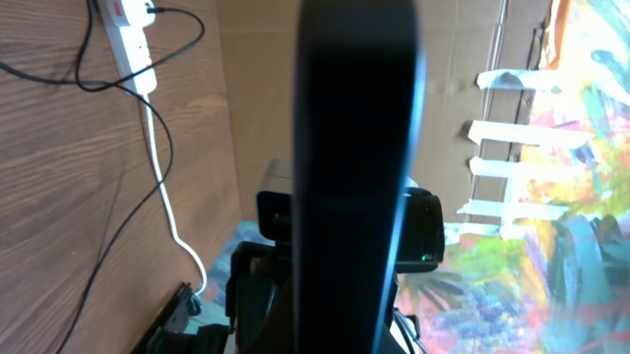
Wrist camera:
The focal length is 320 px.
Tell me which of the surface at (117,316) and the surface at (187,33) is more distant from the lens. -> the surface at (187,33)
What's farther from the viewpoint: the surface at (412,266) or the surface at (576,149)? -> the surface at (576,149)
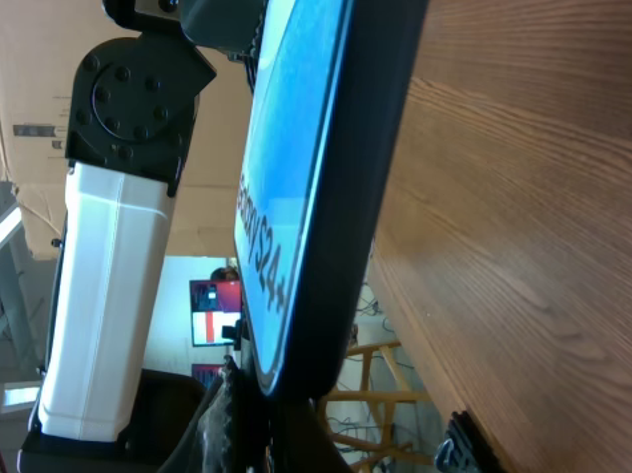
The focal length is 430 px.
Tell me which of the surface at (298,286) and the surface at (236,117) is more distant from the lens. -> the surface at (236,117)
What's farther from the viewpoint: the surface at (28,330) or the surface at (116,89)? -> the surface at (28,330)
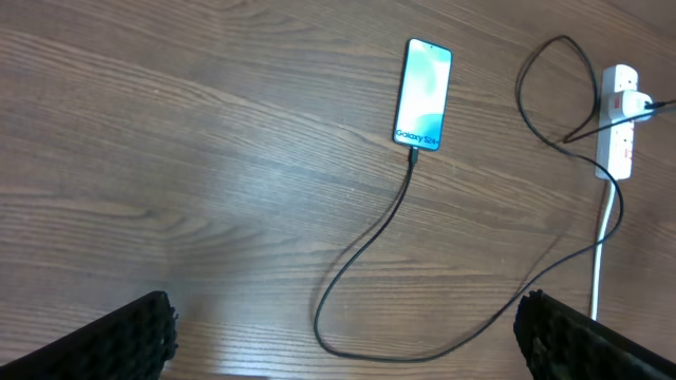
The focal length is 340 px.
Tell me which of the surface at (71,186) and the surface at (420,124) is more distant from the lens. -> the surface at (420,124)
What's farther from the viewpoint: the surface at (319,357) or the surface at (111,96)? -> the surface at (319,357)
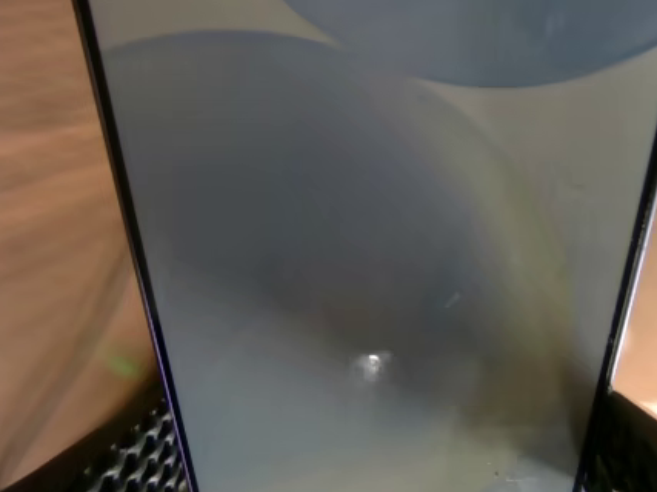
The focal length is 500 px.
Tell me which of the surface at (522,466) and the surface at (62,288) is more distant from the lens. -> the surface at (62,288)
